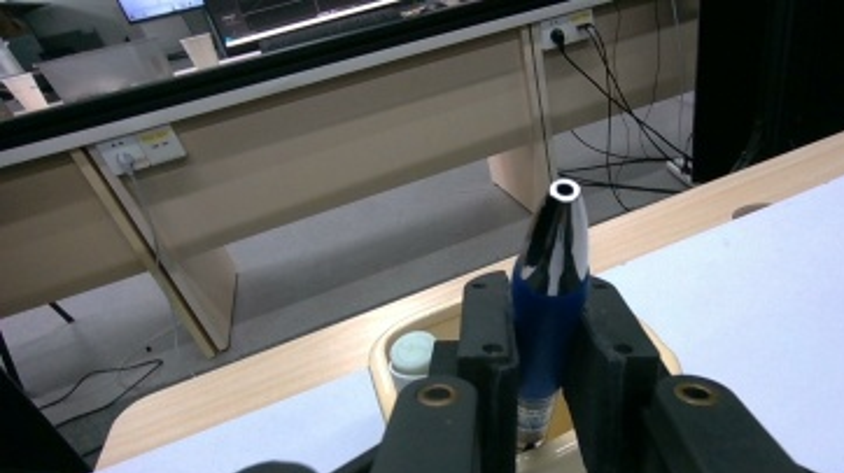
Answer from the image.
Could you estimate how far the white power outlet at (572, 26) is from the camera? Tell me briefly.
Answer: About 1.474 metres from the camera.
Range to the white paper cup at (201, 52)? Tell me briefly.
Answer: The white paper cup at (201, 52) sits about 1.322 metres away.
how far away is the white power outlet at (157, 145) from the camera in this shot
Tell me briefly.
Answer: Approximately 1.273 metres.
